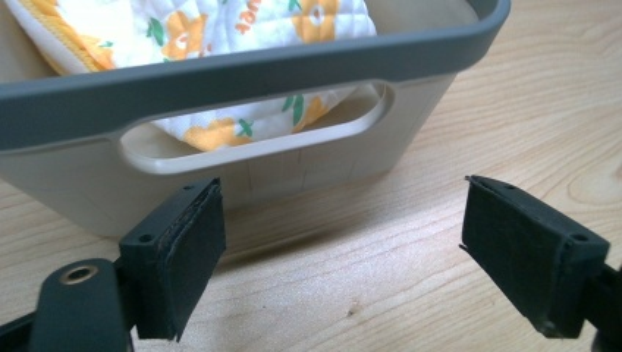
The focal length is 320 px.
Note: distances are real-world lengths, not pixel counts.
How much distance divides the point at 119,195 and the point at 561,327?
5.20 inches

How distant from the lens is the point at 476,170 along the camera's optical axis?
18.4cm

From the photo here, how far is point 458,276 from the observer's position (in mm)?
148

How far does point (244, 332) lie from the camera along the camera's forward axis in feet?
0.415

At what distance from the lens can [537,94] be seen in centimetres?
22.9

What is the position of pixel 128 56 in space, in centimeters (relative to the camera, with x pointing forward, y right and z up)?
(15.7, -9.1, 6.0)

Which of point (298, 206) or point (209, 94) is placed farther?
point (298, 206)

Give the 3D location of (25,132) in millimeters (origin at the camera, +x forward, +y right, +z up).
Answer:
(75, -68, 10)

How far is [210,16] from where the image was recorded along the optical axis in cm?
14.4

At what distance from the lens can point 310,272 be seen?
143 mm

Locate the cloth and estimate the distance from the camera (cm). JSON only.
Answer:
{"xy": [204, 28], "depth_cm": 14.5}

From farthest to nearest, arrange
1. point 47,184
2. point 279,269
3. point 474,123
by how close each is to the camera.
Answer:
point 474,123, point 279,269, point 47,184

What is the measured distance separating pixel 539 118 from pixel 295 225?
0.185 metres

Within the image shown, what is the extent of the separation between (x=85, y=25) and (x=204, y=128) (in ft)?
0.298

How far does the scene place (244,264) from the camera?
0.464ft

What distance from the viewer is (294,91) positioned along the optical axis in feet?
0.292

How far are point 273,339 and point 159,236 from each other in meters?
0.083

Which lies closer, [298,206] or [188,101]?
[188,101]
